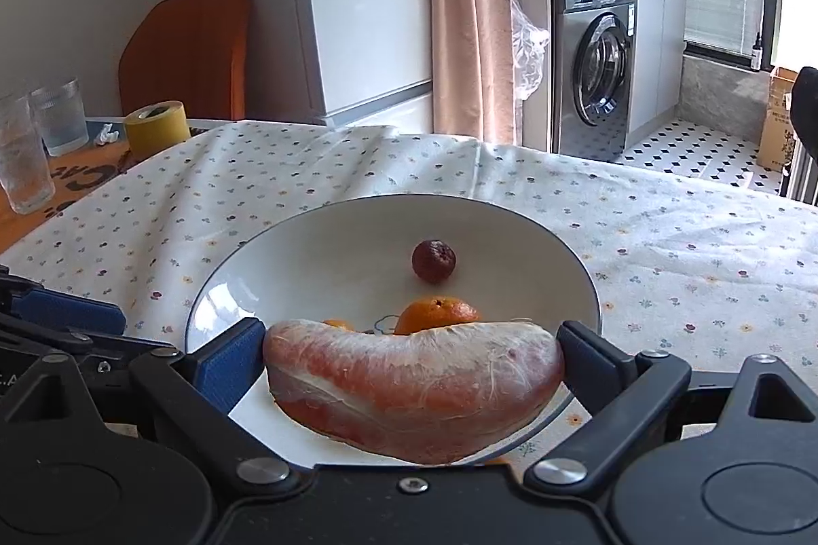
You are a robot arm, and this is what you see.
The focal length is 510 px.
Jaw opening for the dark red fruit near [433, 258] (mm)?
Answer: Approx. 26 millimetres.
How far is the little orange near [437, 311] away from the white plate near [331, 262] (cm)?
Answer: Approx. 10.2 centimetres.
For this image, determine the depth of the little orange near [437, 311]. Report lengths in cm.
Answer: Approx. 23.0 centimetres.
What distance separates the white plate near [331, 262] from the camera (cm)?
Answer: Approx. 31.1 centimetres.
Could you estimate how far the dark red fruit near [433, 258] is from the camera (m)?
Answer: Approx. 0.292 metres.
